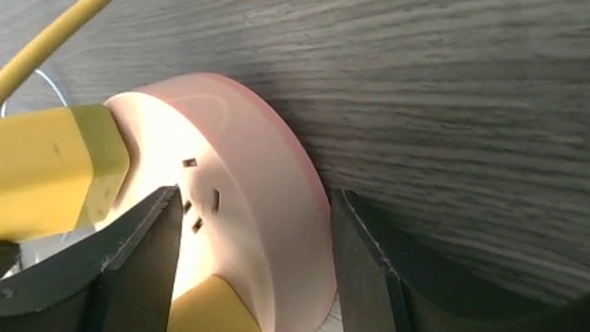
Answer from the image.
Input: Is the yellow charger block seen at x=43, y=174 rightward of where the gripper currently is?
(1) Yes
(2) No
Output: (2) No
